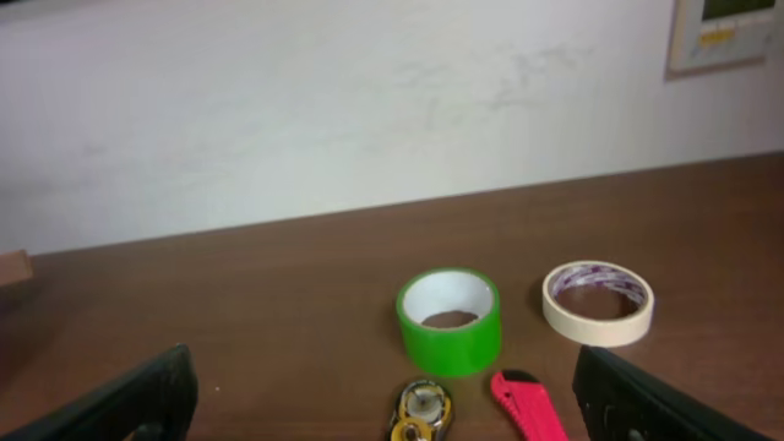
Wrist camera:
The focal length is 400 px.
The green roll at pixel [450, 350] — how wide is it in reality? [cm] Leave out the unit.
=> 8.3
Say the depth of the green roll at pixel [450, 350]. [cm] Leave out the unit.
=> 32.0
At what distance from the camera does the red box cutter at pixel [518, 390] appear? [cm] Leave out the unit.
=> 29.4
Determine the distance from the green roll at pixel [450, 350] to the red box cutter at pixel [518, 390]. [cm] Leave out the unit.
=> 5.8
